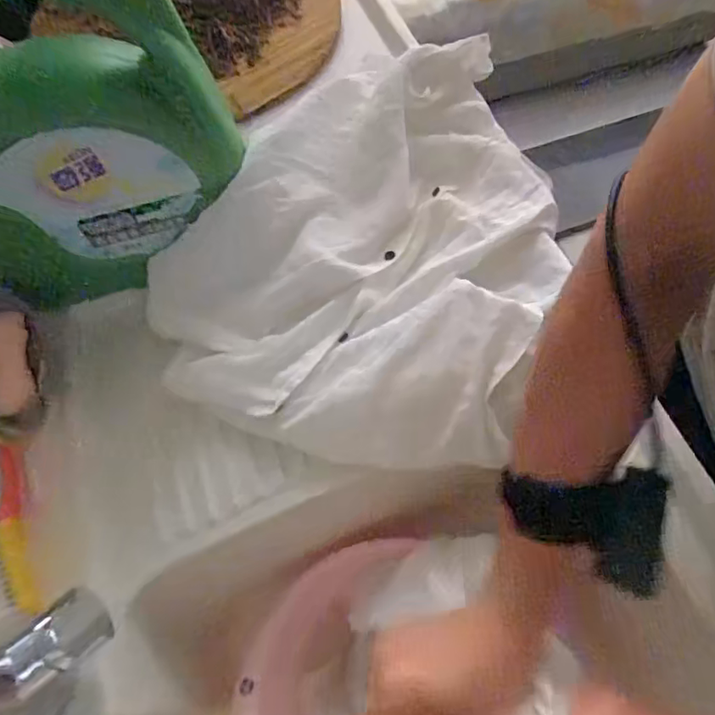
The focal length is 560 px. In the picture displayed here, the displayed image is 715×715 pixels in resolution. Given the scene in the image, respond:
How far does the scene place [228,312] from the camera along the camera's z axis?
20.53 inches

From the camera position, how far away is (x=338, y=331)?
0.508 m

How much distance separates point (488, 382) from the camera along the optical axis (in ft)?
1.501

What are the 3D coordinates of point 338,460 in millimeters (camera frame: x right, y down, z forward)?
(-14, 84, 471)

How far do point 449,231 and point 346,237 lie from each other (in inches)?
3.99

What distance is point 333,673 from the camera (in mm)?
547

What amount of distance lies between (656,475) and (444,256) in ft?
0.867

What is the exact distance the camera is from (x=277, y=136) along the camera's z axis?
1.759 feet

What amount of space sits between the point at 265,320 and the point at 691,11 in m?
1.969

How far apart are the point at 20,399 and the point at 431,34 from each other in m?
1.642

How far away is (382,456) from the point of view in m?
0.467

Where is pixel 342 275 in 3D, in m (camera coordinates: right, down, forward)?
(-0.013, -0.077, 0.521)

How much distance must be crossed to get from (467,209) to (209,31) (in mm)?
393

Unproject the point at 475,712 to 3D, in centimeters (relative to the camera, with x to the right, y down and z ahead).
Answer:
(7.1, 20.8, 33.6)

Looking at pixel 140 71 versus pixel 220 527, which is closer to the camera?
pixel 140 71

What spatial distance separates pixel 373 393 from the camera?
0.462 m

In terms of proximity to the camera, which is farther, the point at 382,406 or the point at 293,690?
the point at 293,690

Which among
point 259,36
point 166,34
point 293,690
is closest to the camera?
point 166,34

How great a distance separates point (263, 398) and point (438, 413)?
0.495 feet

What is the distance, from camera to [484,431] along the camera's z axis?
459 mm

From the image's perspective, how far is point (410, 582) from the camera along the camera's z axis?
0.490m

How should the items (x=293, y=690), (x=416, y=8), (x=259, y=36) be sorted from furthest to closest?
(x=416, y=8), (x=259, y=36), (x=293, y=690)

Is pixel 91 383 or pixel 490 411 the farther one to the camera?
pixel 91 383
